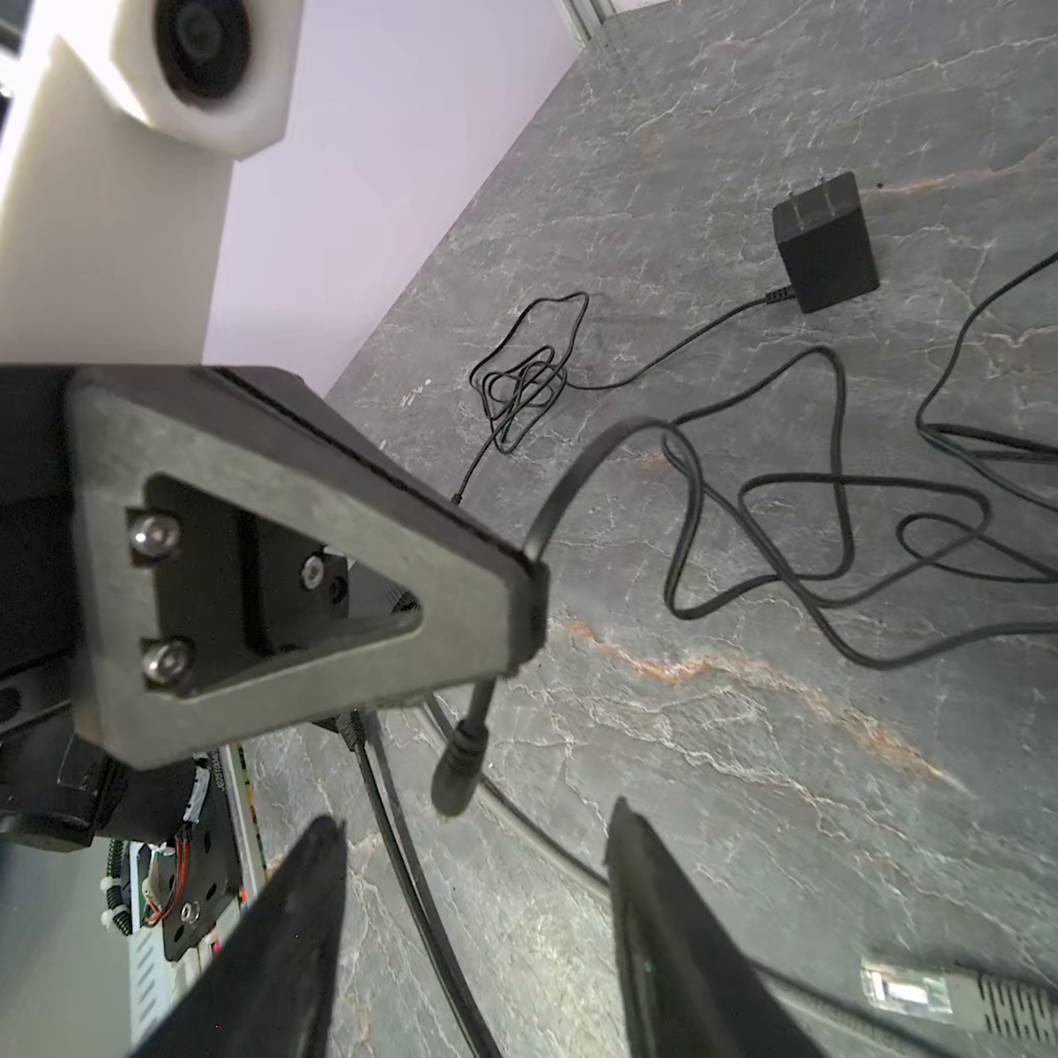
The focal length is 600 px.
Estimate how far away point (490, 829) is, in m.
0.293
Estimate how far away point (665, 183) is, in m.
0.437
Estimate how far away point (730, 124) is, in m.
0.419
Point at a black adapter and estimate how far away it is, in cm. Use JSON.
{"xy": [828, 262], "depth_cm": 28.3}
